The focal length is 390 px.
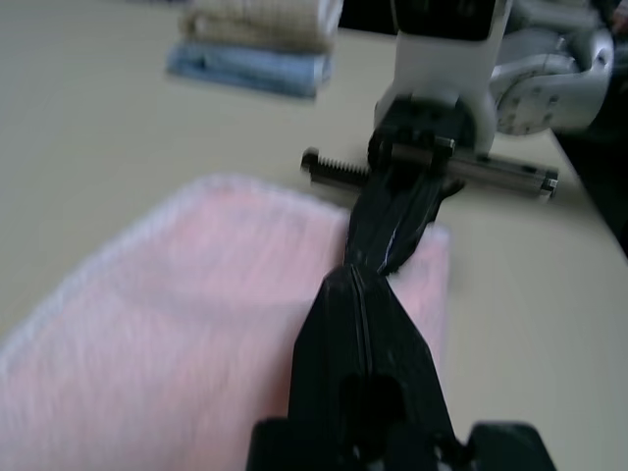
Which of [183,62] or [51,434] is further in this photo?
[183,62]

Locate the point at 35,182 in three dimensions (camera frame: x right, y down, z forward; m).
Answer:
(-0.189, -0.040, 0.260)

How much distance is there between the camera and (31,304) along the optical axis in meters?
0.189

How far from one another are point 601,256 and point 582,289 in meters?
0.044

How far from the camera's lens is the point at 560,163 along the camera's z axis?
0.352 metres

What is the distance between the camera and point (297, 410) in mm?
71

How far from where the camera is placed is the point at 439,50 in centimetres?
19.0

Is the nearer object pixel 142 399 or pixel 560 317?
pixel 142 399

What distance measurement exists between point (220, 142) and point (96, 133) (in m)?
0.101

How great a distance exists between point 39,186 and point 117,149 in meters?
0.063

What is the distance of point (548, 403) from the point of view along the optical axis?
0.572 ft

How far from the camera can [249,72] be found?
16.58 inches

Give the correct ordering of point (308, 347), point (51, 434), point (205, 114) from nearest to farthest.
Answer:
point (308, 347)
point (51, 434)
point (205, 114)

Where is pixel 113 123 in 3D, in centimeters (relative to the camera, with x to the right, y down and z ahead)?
(-17.3, -10.2, 33.2)

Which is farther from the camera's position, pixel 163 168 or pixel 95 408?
pixel 163 168

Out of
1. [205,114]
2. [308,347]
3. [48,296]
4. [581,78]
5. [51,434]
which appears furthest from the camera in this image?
[205,114]

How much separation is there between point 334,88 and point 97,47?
0.981 feet

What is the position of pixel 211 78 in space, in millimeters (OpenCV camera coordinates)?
(-114, -180, 427)

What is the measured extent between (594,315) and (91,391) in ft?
0.827

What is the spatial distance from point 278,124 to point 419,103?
18.1cm

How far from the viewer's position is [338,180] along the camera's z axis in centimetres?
22.8

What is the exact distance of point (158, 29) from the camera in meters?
0.554

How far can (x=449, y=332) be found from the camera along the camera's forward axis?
0.652 feet
